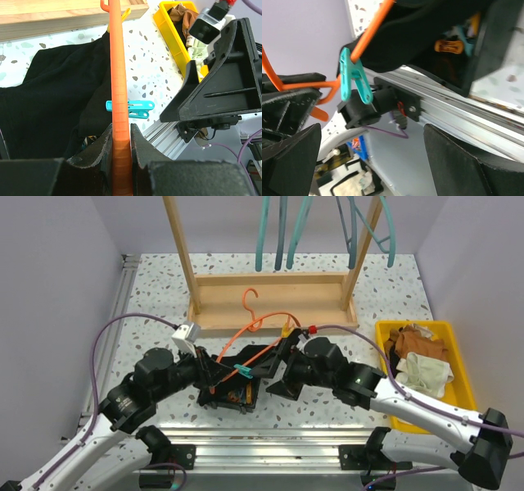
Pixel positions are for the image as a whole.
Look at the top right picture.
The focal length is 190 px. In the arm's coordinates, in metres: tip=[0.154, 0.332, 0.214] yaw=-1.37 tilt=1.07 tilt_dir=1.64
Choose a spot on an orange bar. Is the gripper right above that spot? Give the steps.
Orange bar: pixel (375, 23)
Where the gripper would land: (522, 63)
Error right in the picture ≈ -0.040 m
Error up in the picture ≈ 0.064 m
Picture right, in the arm's axes = (cos(yaw), sin(yaw)) = (cos(-1.37), sin(-1.37)) = (0.199, -0.980)
Picture up, in the arm's axes = (-sin(yaw), cos(yaw)) = (0.980, 0.199)
Move = error right × picture right + error up × picture up = -0.040 × (0.199, -0.980) + 0.064 × (0.980, 0.199) = (0.055, 0.052) m
New position = tip + move = (0.154, 0.332) + (0.055, 0.052) = (0.209, 0.384) m
Distance to move = √(0.055² + 0.052²) = 0.076 m
Lined up (within 0.02 m)? 0.076 ≥ 0.02, so no
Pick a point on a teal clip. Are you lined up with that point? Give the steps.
Teal clip: pixel (353, 76)
Where the gripper would land: (522, 63)
Error right in the picture ≈ -0.049 m
Error up in the picture ≈ 0.017 m, after correcting for the viewing angle (in raw pixels, the point is below the landing spot)
Picture right, in the arm's axes = (cos(yaw), sin(yaw)) = (cos(-1.37), sin(-1.37)) = (0.199, -0.980)
Picture up, in the arm's axes = (-sin(yaw), cos(yaw)) = (0.980, 0.199)
Move = error right × picture right + error up × picture up = -0.049 × (0.199, -0.980) + 0.017 × (0.980, 0.199) = (0.007, 0.051) m
New position = tip + move = (0.154, 0.332) + (0.007, 0.051) = (0.161, 0.383) m
Distance to move = √(0.007² + 0.051²) = 0.051 m
Lined up (within 0.02 m)? 0.051 ≥ 0.02, so no
